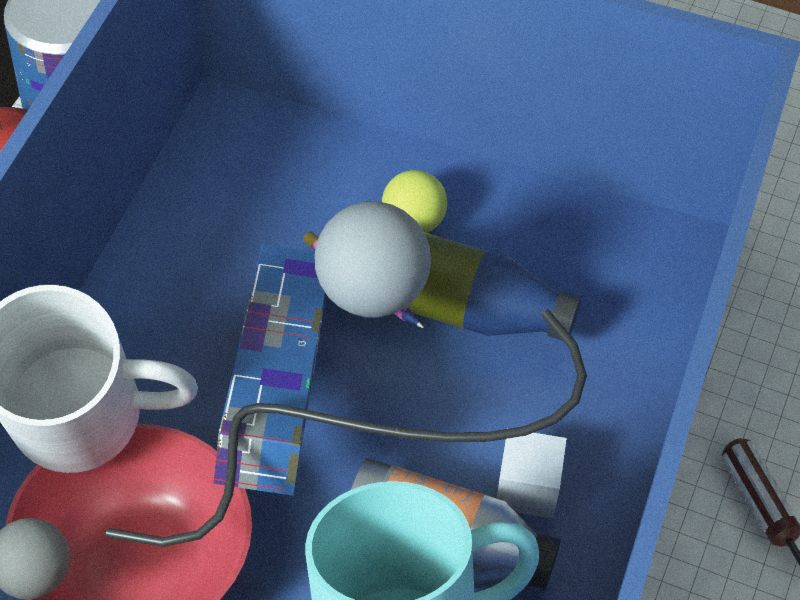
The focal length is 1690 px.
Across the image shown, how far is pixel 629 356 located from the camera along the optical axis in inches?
42.06

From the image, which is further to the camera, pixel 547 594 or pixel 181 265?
pixel 181 265

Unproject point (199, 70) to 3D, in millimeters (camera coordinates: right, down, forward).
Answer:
(-140, -161, 1185)

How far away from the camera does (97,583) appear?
37.70 inches

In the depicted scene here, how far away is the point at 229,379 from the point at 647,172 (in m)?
0.310

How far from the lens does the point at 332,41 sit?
1127 millimetres

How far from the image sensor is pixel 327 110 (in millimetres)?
1182

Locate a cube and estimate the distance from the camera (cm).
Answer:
(532, 473), 97.5 cm

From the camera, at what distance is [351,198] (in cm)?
113.7

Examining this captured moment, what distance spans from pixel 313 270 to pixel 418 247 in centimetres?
9.3

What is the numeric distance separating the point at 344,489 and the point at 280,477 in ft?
0.322

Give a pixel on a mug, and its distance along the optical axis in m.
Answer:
[406, 548], 0.865 m

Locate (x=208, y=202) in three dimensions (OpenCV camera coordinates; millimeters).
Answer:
(-128, -65, 1131)

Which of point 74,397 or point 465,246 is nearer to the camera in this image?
point 74,397

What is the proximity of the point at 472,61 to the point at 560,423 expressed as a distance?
0.243 meters

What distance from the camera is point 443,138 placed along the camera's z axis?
116.4 cm

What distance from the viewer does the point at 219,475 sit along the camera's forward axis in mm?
915

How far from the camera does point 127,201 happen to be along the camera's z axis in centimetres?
112.2
